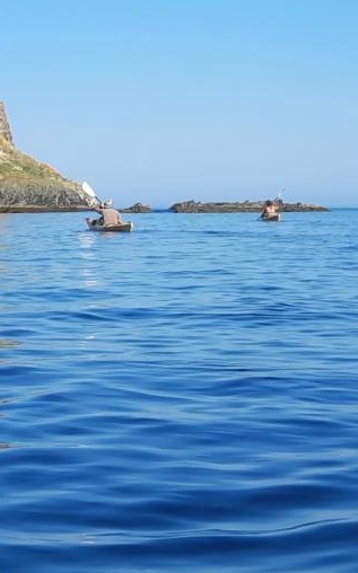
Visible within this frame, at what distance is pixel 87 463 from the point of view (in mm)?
9410

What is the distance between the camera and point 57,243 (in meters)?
61.4

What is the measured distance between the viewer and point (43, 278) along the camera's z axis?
1287 inches

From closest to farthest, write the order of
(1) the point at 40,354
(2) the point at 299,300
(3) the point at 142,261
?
(1) the point at 40,354
(2) the point at 299,300
(3) the point at 142,261

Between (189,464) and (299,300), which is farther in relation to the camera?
(299,300)

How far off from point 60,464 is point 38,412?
245cm

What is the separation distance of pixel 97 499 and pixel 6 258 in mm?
36650

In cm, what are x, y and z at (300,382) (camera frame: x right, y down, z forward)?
(166, 131, 1376)

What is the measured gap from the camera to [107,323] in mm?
20708

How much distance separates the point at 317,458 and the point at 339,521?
6.76 feet

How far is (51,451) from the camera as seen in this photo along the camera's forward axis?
981cm

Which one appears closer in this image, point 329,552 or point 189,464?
point 329,552

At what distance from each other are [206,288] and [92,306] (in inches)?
240

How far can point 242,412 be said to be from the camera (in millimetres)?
11796

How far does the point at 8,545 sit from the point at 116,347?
10.3 m

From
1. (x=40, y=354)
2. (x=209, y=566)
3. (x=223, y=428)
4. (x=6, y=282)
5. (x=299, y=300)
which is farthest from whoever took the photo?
(x=6, y=282)

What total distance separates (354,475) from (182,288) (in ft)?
66.7

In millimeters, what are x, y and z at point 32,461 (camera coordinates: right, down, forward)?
(-1391, 1651, 9390)

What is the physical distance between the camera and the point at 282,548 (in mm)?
6914

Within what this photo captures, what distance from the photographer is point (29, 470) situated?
9.05 metres

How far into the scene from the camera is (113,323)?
20716 mm

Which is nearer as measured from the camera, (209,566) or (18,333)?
(209,566)

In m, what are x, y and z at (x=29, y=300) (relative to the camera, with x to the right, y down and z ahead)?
(-3.85, 0.37, 25.22)
